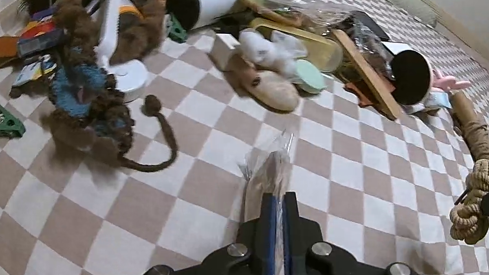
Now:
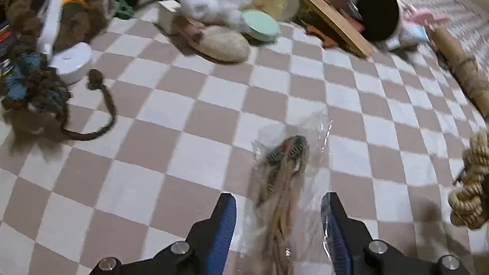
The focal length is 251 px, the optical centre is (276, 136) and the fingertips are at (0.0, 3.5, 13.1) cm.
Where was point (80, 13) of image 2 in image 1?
[137, 27]
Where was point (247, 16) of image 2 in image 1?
[298, 66]
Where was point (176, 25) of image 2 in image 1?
[232, 63]
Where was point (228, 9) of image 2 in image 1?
[285, 58]
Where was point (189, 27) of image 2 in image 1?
[248, 70]
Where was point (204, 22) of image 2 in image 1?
[259, 65]
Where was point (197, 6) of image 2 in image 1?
[259, 51]
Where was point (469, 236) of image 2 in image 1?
out of view
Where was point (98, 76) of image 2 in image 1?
[156, 103]
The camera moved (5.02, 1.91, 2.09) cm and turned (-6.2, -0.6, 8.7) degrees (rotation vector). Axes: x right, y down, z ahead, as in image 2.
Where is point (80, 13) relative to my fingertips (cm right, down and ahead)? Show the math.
Match in image 1: (137, 27)
Lens distortion: too large to triangulate
Depth by eye ≈ 17.5 cm
Right of the camera ≈ -20.3 cm
Down from the camera ≈ -12.7 cm
Offset = (right, down, depth) - fingertips = (-20.3, -12.7, 17.5) - (0.0, 3.5, 13.1) = (-20.3, -16.2, 4.4) cm
If I closed now, would that point be between the fingertips? no
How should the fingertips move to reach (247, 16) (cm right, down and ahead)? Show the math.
Match in image 1: (298, 66)
Lens distortion: too large to triangulate
Depth by eye ≈ 27.5 cm
Right of the camera ≈ -3.5 cm
Down from the camera ≈ -14.4 cm
Offset = (right, down, depth) - fingertips = (-3.5, -14.4, 27.5) - (0.0, 3.5, 13.1) = (-3.5, -17.9, 14.4) cm
If I closed now, would that point be between the fingertips? no
